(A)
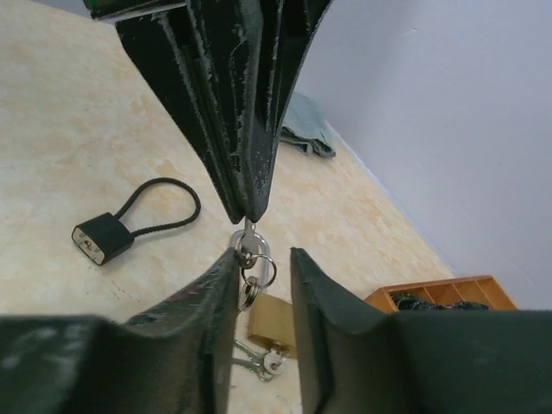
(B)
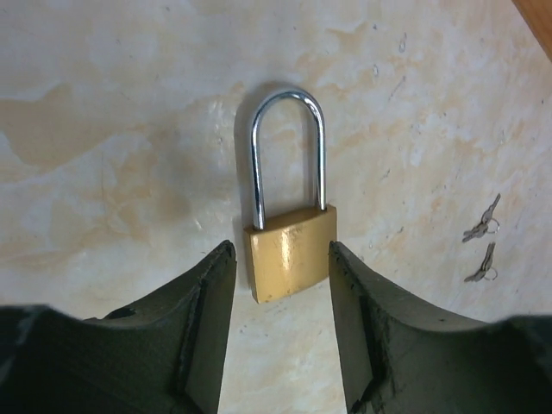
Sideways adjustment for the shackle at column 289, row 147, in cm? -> right 0.3 cm
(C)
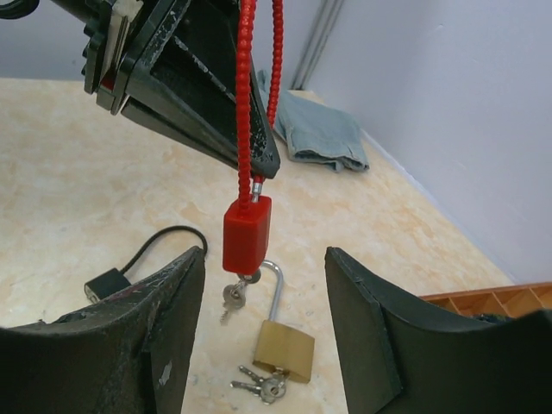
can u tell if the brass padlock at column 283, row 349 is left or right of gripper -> right
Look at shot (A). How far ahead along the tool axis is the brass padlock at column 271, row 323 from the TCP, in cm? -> 3.2 cm
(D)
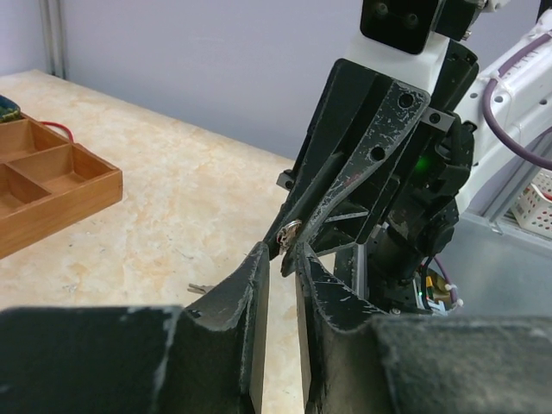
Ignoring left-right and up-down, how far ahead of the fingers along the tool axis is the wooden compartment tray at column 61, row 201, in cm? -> 15.8 cm
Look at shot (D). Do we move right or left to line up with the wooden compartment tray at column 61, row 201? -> left
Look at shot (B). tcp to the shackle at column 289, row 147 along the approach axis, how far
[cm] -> 6.0 cm
